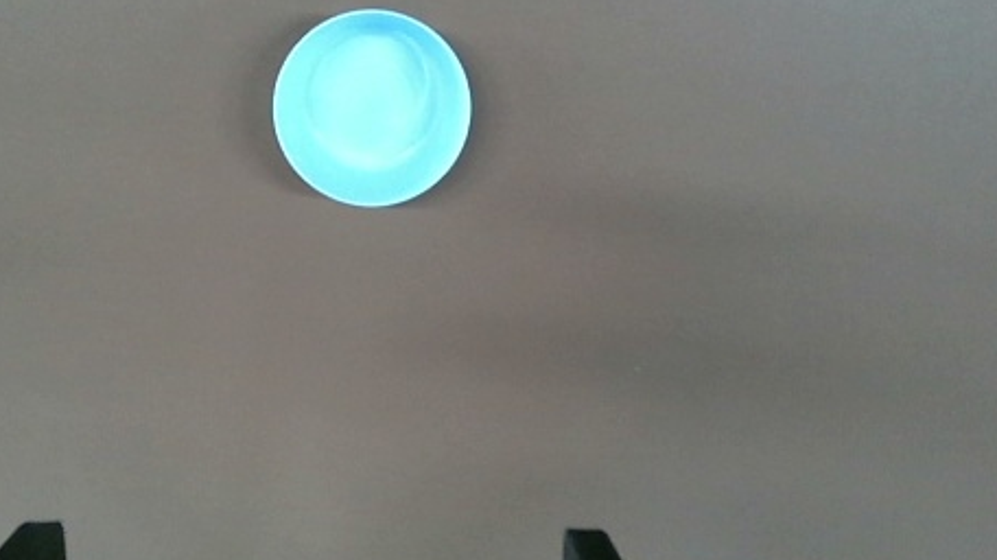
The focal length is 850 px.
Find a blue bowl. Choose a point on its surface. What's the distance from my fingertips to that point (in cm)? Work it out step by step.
Where the fingertips would meet: at (321, 547), depth ≈ 16.4 cm
Blue bowl: at (368, 88), depth ≈ 55.0 cm
Forward = object depth − fingertip depth = 55.0 − 16.4 = 38.6 cm
Right of the fingertips ≈ 0.5 cm
Down from the fingertips ≈ -15.8 cm
Distance = √(forward² + right² + down²) = √(38.6² + 0.5² + (-15.8)²) = 41.7 cm
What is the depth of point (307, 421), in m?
0.63
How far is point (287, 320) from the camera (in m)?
0.60
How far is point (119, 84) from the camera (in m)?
0.55
